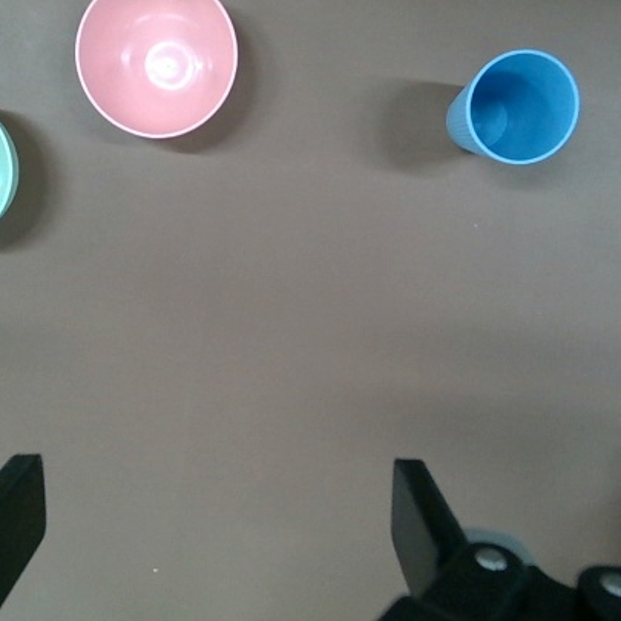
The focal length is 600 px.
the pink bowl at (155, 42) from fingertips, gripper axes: Left 8.0 centimeters; up 20.4 centimeters; forward 38.2 centimeters
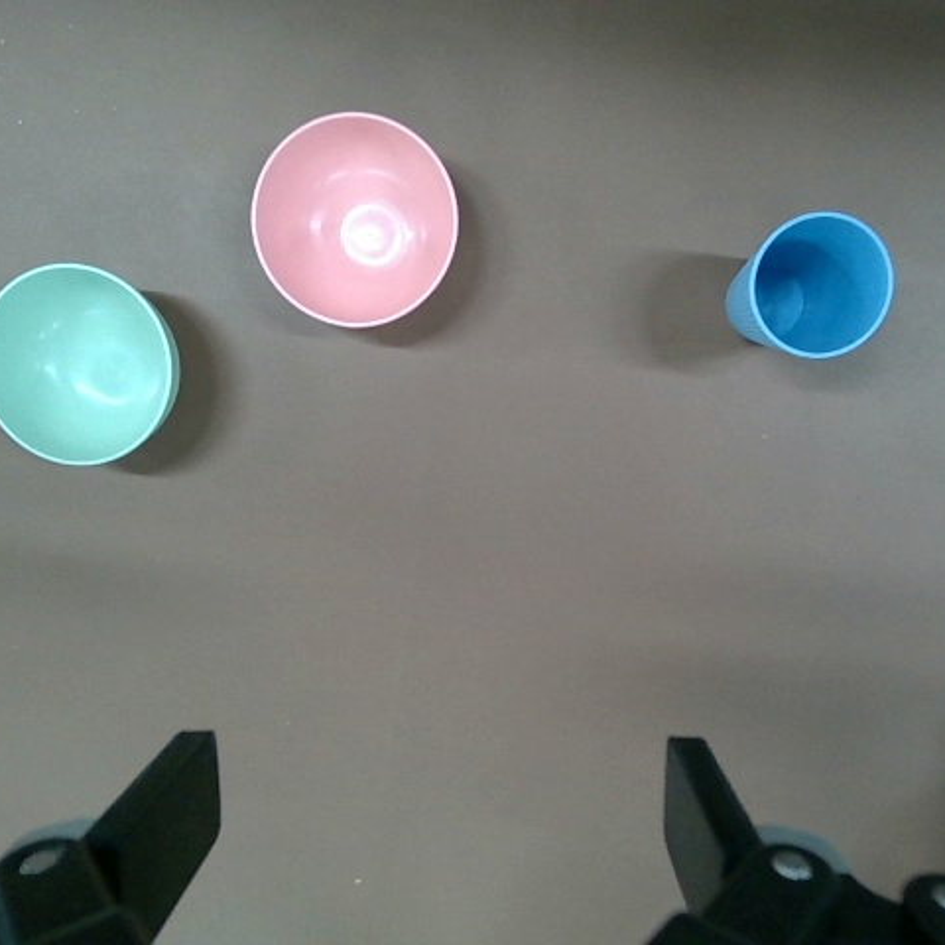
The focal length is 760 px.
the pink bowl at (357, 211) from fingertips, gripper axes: Left 8.3 centimeters; up 19.9 centimeters; forward 38.7 centimeters
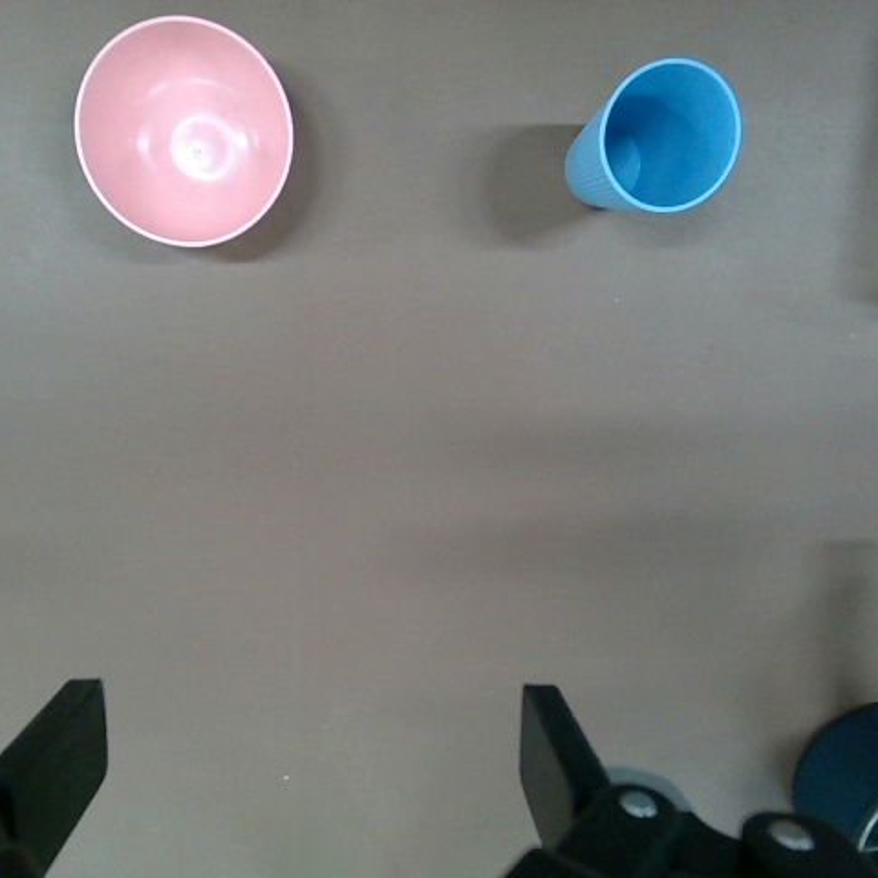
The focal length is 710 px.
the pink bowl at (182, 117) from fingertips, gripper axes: Left 10.9 centimeters; up 23.8 centimeters; forward 33.4 centimeters
